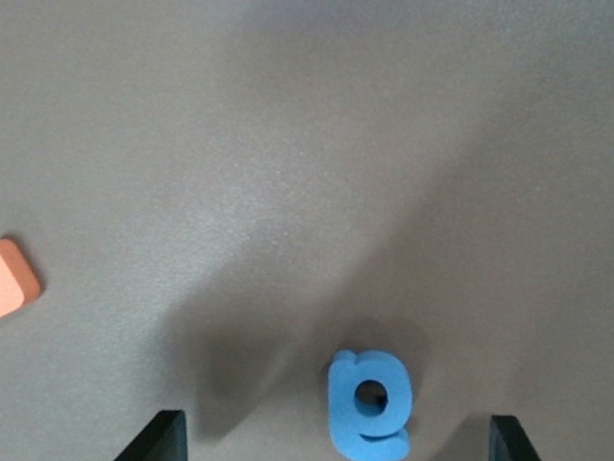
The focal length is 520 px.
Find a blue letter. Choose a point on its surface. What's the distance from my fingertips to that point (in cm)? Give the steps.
Where the fingertips would meet: at (338, 439), depth ≈ 16.4 cm
Blue letter: at (368, 432), depth ≈ 14.8 cm
Ahead = object depth − fingertip depth = 14.8 − 16.4 = -1.6 cm
Right of the fingertips ≈ 1.0 cm
Down from the fingertips ≈ -0.8 cm
Straight-line distance = √(ahead² + right² + down²) = √((-1.6)² + 1.0² + (-0.8)²) = 2.0 cm
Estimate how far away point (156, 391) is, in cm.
15.5
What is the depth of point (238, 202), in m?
0.14
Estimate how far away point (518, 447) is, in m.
0.13
